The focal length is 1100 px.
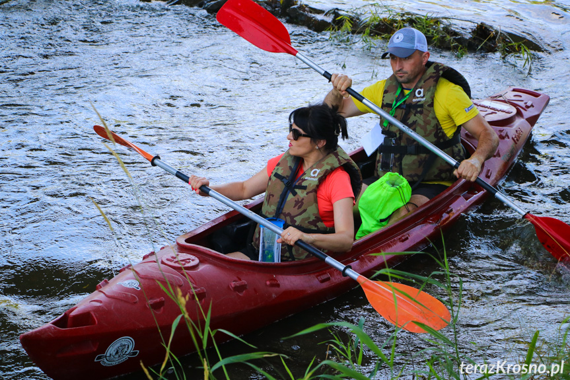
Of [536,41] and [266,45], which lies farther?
[536,41]

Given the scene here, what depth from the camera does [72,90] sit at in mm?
14531

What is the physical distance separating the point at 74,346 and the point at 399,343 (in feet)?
6.78

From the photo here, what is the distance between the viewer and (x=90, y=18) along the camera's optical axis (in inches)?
802

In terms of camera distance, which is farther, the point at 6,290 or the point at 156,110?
the point at 156,110

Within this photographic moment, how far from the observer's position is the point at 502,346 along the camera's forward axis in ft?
19.5

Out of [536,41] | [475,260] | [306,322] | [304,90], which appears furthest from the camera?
[536,41]

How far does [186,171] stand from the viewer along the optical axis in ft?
35.3

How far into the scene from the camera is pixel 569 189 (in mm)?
9750

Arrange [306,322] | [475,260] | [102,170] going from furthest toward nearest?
[102,170] → [475,260] → [306,322]

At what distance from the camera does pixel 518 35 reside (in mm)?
17625

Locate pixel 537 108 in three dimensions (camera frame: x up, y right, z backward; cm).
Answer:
(80, 248, -1075)

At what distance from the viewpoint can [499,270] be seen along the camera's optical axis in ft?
24.9

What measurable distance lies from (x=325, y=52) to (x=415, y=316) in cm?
1296

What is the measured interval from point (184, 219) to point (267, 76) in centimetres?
720

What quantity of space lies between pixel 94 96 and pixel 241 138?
113 inches

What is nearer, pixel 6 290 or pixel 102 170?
pixel 6 290

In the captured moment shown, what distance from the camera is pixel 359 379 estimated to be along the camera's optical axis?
407cm

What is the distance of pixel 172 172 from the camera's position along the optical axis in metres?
6.79

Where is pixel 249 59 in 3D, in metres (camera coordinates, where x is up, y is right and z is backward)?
(2.04, -0.55, -17.17)

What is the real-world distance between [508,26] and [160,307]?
14.0 m

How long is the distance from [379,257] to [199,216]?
2551 millimetres

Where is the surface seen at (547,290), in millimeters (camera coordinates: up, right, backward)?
(-647, 1691, -7078)
